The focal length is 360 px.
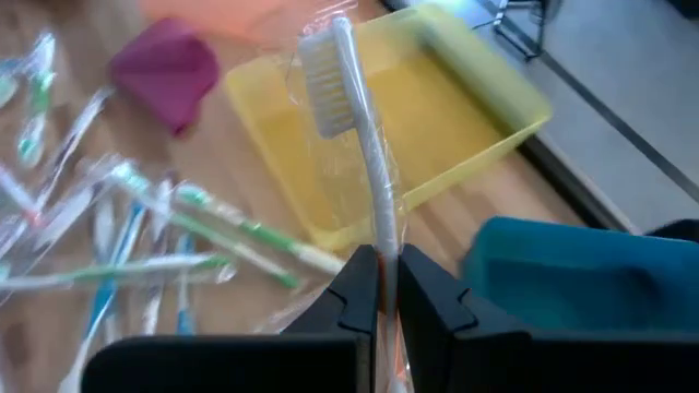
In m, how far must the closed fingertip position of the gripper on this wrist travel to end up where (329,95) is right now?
0.056

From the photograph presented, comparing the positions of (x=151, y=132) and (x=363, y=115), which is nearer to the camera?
(x=363, y=115)

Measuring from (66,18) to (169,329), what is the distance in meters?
0.400

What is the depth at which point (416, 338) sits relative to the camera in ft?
0.250

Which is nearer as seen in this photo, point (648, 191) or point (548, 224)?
point (548, 224)

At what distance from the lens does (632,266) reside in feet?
1.012

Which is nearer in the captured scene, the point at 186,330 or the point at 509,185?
the point at 186,330

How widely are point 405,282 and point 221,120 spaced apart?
33.5 cm

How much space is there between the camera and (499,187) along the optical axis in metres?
0.355

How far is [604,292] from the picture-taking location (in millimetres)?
312

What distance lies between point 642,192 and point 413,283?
1.788 metres

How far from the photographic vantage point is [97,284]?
10.78 inches

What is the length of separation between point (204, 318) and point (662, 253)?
1.217 feet

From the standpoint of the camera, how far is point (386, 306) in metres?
0.094

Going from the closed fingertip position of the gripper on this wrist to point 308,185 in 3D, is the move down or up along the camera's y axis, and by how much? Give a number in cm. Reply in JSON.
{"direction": "up", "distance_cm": 2.9}

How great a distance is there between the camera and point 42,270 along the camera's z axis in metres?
0.273

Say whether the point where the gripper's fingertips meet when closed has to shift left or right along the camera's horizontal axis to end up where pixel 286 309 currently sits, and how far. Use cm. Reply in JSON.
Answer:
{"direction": "left", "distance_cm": 6.7}

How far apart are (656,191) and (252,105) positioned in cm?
173.7

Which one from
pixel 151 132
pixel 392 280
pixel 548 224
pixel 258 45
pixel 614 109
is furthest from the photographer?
pixel 614 109

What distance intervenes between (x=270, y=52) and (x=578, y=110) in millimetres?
1668

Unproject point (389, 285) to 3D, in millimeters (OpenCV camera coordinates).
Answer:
(9, 23, 93)

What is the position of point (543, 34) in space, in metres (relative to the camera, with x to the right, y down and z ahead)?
(0.900, -0.781, 1.690)

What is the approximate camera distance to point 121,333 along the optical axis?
10.29 inches

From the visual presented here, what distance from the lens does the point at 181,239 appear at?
30.0 centimetres

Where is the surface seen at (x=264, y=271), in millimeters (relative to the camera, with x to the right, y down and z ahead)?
(-77, 63, 295)

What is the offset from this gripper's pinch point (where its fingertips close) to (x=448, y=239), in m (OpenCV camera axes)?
(0.073, 0.021, 0.215)

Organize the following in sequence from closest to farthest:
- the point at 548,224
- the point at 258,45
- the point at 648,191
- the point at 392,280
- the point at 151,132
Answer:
the point at 392,280 < the point at 548,224 < the point at 151,132 < the point at 258,45 < the point at 648,191
